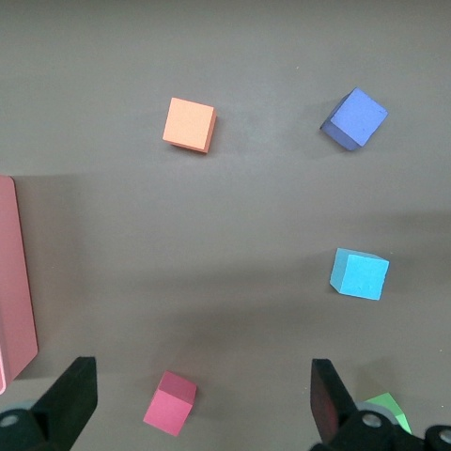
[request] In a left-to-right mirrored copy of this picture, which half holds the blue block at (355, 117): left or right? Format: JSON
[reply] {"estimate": "left"}
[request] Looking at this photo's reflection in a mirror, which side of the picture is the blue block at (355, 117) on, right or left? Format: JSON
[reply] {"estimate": "left"}
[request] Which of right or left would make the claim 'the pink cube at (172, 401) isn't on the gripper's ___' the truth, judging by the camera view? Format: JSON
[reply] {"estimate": "right"}
